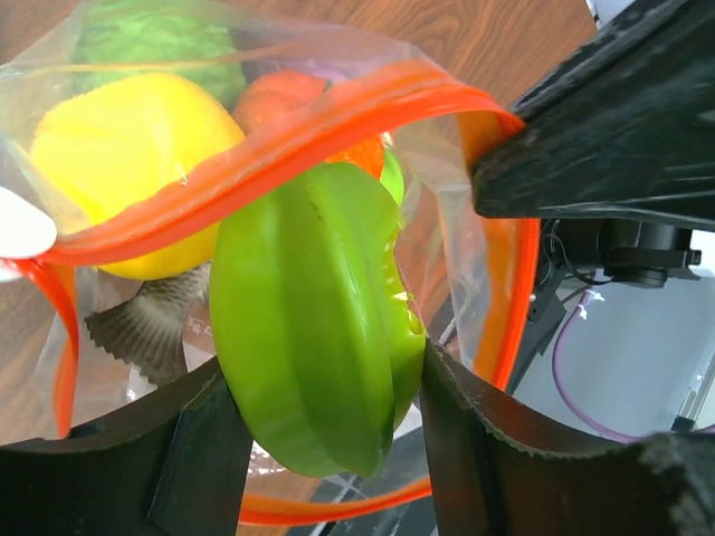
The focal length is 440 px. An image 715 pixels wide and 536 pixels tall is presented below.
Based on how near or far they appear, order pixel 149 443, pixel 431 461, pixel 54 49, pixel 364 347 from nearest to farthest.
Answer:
pixel 149 443
pixel 364 347
pixel 431 461
pixel 54 49

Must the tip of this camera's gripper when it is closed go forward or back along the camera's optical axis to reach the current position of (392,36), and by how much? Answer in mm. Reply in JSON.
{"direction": "forward", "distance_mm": 215}

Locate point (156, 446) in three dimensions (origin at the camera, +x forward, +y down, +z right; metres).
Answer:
(0.068, 0.028, -0.033)

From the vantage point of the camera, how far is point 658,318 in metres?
0.663

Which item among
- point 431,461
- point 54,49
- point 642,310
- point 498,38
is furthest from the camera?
point 642,310

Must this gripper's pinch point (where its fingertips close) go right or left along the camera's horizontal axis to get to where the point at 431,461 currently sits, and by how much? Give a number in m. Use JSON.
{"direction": "right", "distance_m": 0.026}

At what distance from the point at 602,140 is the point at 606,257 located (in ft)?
1.352

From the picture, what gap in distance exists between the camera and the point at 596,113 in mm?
67

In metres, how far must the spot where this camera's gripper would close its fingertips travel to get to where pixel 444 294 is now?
0.286

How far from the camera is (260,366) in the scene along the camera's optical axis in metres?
0.101

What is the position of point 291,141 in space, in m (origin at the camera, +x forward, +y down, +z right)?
(0.073, -0.022, -0.012)

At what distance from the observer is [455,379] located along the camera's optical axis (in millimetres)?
102

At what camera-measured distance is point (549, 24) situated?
0.473 m

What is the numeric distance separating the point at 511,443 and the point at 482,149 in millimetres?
53

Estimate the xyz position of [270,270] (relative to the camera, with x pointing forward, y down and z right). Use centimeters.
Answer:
(9.5, 0.0, -2.0)

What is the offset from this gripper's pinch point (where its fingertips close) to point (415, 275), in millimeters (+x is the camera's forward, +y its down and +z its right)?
(250, -21, 54)

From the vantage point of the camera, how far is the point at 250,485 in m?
0.326

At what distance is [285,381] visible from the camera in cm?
10.2

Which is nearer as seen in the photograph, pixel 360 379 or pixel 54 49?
pixel 360 379

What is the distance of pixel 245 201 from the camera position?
3.09 inches

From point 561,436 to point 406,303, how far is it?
55 mm

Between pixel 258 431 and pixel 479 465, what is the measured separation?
0.196ft

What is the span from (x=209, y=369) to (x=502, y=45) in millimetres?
451

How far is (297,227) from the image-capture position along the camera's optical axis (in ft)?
0.303

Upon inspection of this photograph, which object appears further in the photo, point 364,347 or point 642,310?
point 642,310

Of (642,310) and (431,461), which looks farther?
(642,310)

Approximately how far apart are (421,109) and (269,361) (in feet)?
0.210
